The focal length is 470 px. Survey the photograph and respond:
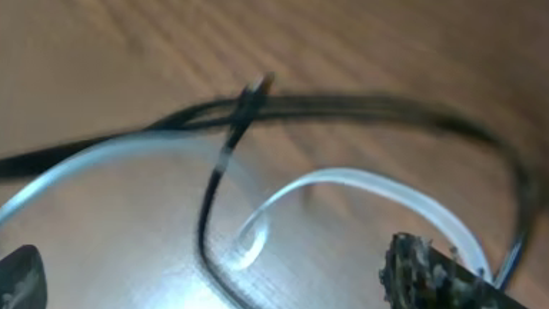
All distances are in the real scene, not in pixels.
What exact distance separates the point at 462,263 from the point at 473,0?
0.123m

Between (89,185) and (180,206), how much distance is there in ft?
0.230

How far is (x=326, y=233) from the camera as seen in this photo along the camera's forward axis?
24.0 cm

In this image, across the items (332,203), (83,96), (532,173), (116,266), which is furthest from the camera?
(83,96)

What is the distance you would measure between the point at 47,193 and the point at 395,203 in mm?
221

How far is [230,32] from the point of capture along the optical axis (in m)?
0.274

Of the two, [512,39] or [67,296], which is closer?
[512,39]

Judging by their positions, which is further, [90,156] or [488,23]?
[90,156]

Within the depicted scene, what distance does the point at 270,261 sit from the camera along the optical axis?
247mm

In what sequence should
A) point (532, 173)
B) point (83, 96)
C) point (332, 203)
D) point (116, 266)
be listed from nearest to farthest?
point (532, 173), point (332, 203), point (116, 266), point (83, 96)

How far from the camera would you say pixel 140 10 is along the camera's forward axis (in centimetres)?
29.7

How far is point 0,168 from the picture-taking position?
1.044 ft

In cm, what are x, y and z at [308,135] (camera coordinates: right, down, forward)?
(1.7, -1.1, 25.0)

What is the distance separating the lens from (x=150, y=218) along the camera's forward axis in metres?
0.273

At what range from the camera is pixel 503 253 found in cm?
21.7

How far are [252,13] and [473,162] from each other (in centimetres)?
14.1

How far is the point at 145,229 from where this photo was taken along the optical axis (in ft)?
0.894

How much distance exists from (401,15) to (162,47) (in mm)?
142

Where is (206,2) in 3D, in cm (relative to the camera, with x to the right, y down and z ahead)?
(-4.3, -9.5, 28.2)

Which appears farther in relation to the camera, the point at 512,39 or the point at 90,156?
the point at 90,156

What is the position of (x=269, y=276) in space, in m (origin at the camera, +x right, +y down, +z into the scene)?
(-0.004, 0.062, 0.246)

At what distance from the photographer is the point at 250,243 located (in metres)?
0.252
